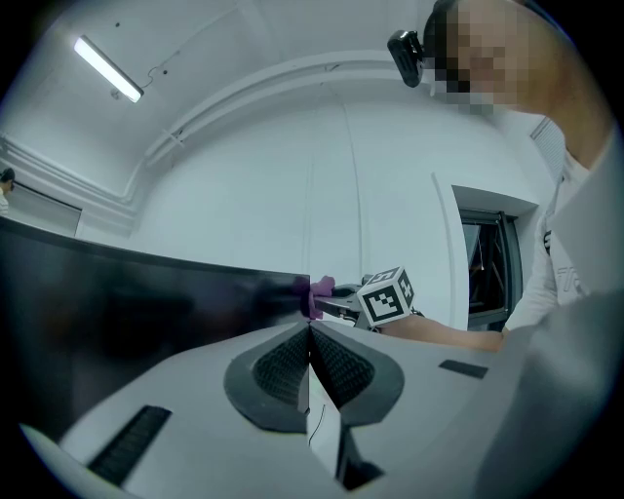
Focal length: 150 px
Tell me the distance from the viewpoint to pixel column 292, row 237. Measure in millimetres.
922 mm

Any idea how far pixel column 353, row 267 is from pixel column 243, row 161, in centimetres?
136.0 cm

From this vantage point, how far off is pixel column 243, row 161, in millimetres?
1217 mm

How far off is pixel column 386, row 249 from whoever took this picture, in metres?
0.752 m

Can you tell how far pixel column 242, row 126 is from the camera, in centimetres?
140.4 cm

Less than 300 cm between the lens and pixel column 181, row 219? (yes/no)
yes

